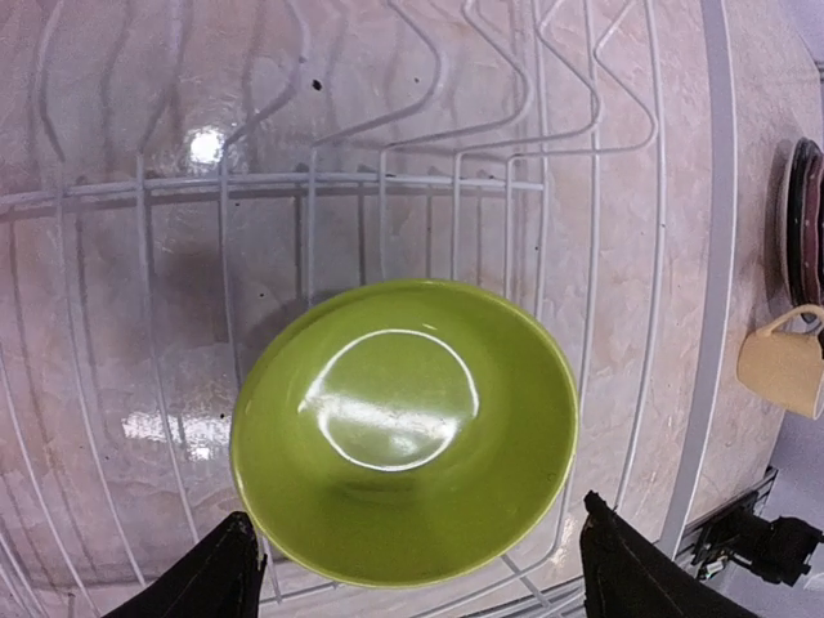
Question: If the image were cropped to keep only x < width / 2, would the mug at 779,363 be cut out?
Answer: yes

Question: Camera's-eye view: which sideways move, left or right, would risk hitting the mug at 779,363?
Answer: right

